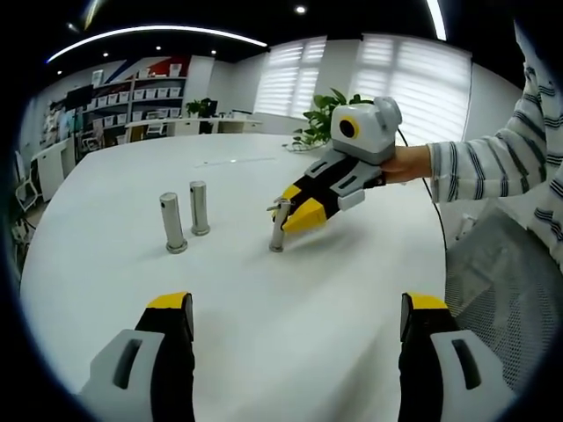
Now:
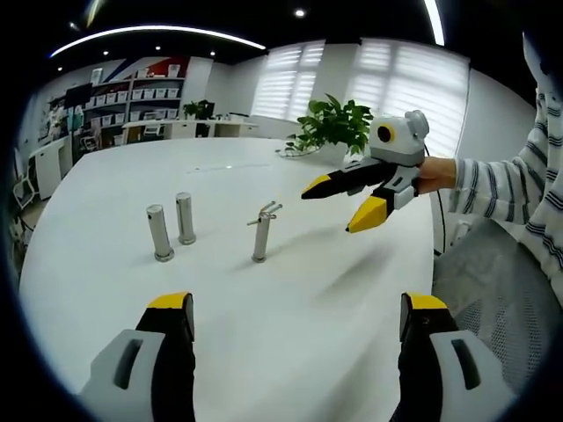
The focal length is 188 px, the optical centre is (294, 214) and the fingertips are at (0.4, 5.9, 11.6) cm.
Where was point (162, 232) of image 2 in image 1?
[176, 222]
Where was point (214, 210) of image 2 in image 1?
[226, 201]
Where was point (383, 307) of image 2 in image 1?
[389, 301]
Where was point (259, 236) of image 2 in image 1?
[278, 224]
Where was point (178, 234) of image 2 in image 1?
[191, 225]
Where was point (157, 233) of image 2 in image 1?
[170, 223]
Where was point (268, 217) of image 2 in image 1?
[288, 203]
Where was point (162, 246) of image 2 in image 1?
[175, 237]
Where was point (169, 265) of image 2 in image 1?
[182, 257]
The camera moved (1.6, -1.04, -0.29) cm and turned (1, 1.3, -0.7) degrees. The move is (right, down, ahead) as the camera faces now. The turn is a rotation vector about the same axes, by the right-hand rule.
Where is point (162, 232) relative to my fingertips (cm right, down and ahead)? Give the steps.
Same point in image 1: (176, 222)
Lens distortion: too large to triangulate
Depth ~ 16.8 cm
Right of the camera ~ -14.4 cm
Down from the camera ~ 1.9 cm
Offset = (right, down, depth) - fingertips = (-14.4, 1.9, 16.8) - (0.4, 5.9, 11.6) = (-14.8, -4.0, 5.2) cm
Would closing now pinch that exact spot? no
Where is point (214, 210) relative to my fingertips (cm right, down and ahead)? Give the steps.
Same point in image 1: (226, 201)
Lens distortion: small
Without the rotation = (226, 201) rotated by (-1, -1.3, 0.7) degrees = (221, 203)
Shift in x = 221 - 214 = 7 px, too small to triangulate
Depth ~ 29.9 cm
Right of the camera ~ -13.6 cm
Down from the camera ~ -0.7 cm
Offset = (right, down, depth) - fingertips = (-13.6, -0.7, 29.9) - (0.4, 5.9, 11.6) = (-14.0, -6.6, 18.3) cm
Would closing now pinch that exact spot? no
